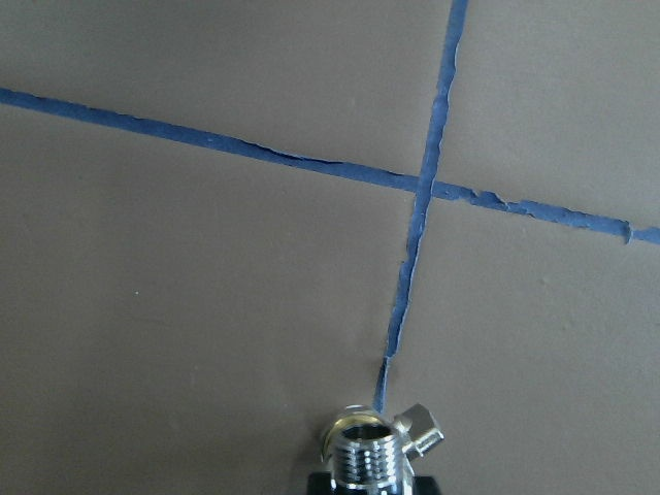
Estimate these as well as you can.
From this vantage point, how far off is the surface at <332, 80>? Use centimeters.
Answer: That's 29.8 centimeters.
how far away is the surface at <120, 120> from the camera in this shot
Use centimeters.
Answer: About 29.6 centimeters from the camera.
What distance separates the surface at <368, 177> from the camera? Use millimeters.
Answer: I'd say 293 millimeters.
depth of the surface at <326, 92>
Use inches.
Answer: 11.7 inches, roughly.
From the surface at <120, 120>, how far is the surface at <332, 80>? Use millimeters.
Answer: Roughly 134 millimeters in a straight line.
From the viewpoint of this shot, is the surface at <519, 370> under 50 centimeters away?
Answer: Yes
